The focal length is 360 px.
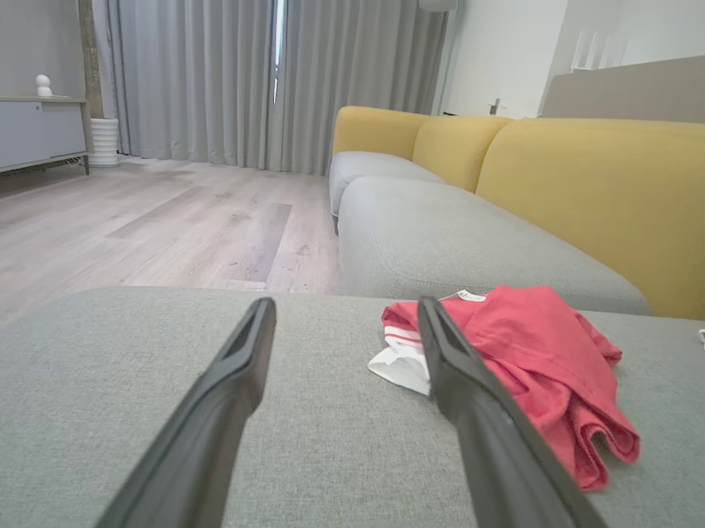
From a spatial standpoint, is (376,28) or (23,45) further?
(376,28)

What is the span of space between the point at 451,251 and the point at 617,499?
1.764ft

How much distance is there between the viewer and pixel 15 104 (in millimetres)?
1767

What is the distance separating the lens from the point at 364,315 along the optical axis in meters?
0.41

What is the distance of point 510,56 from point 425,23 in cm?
155.9

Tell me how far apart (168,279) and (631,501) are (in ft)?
4.24

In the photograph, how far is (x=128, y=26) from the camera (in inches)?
120.38

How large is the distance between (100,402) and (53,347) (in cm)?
10.8

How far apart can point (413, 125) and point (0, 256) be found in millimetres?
2469

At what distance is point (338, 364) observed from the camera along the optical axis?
308 millimetres

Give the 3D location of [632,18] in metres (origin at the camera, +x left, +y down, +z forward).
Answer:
(-1.248, -1.097, 1.601)

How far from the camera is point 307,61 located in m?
3.31

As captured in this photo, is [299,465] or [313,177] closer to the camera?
[299,465]

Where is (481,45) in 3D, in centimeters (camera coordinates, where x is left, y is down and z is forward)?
(-88.6, -150.8, 252.3)

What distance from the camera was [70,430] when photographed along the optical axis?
219 millimetres

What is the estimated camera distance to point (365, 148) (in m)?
2.79

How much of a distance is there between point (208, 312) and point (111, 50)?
12.732 feet

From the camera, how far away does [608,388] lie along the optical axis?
277mm

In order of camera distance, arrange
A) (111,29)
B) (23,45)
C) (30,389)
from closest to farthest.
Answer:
(30,389), (23,45), (111,29)

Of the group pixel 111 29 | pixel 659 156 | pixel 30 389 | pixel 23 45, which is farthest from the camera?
pixel 111 29

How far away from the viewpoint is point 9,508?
6.67 inches

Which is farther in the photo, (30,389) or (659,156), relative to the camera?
(659,156)

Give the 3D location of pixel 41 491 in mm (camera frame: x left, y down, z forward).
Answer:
(171, 125, 180)
